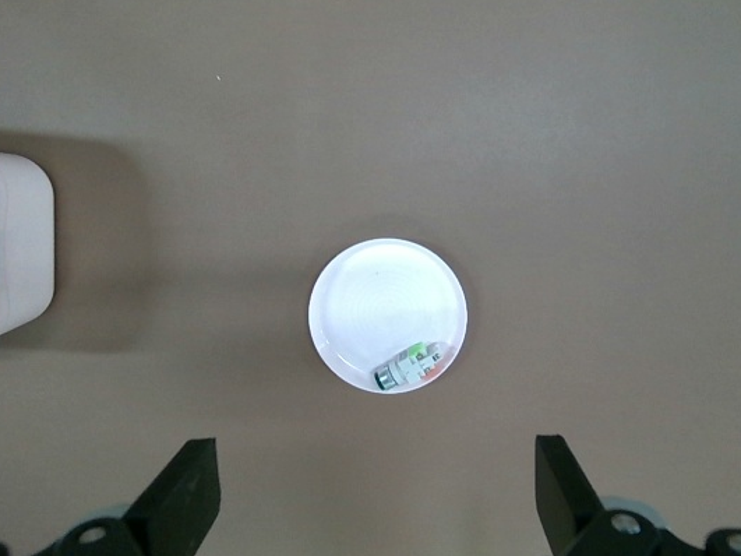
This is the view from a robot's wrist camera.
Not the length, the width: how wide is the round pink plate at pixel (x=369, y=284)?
18.9 cm
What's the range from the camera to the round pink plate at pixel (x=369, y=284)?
64.2 cm
